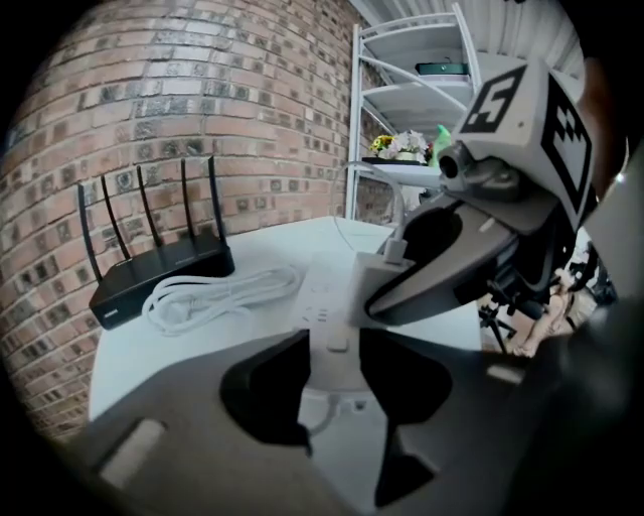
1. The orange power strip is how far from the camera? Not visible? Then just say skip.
skip
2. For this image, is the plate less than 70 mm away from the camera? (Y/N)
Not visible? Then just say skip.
skip
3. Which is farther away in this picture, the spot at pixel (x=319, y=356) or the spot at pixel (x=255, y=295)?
The spot at pixel (x=255, y=295)
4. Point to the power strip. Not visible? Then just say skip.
(x=325, y=301)
